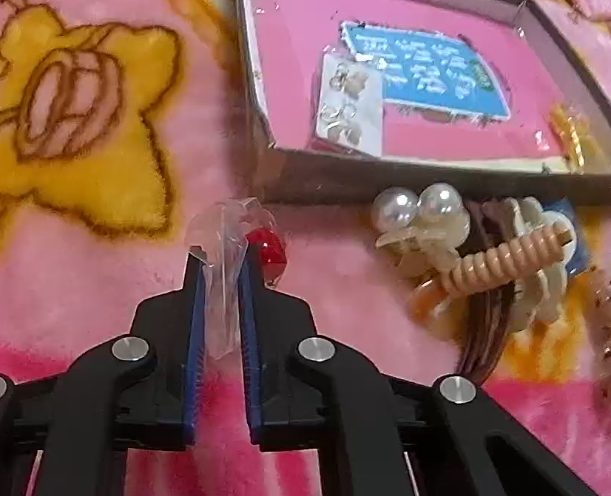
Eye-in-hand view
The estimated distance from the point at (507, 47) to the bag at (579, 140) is 0.123 m.
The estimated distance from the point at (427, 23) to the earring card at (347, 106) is 0.171 m.
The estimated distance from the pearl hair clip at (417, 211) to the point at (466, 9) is 0.287 m.
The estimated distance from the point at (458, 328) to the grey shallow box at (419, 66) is 0.186 m.
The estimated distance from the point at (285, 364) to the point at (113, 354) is 0.030 m.
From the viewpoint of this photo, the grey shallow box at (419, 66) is 0.298 m away.
